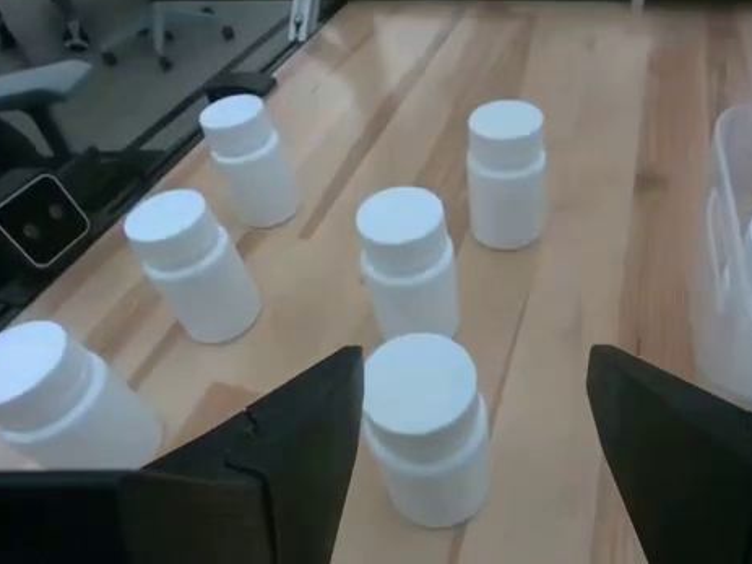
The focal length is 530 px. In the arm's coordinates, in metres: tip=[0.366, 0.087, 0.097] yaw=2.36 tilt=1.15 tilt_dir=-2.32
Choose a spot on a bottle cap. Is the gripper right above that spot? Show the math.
Bottle cap: pixel (23, 379)
Spot straight below the gripper: (480, 549)
Offset right in the image ≈ -0.148 m
Offset up in the image ≈ 0.035 m
Image right, in the arm's axes = (cos(yaw), sin(yaw)) = (cos(2.36), sin(2.36)) = (-0.710, 0.704)
Image up, in the arm's axes = (-sin(yaw), cos(yaw)) = (-0.704, -0.710)
Move = offset right × image right + offset up × image up = -0.148 × (-0.710, 0.704) + 0.035 × (-0.704, -0.710) = (0.080, -0.129) m
New position = tip + move = (0.366, 0.087) + (0.080, -0.129) = (0.446, -0.042) m
Length of the move = √(0.080² + (-0.129)²) = 0.152 m
Lined up (within 0.02 m)? 0.152 ≥ 0.02, so no
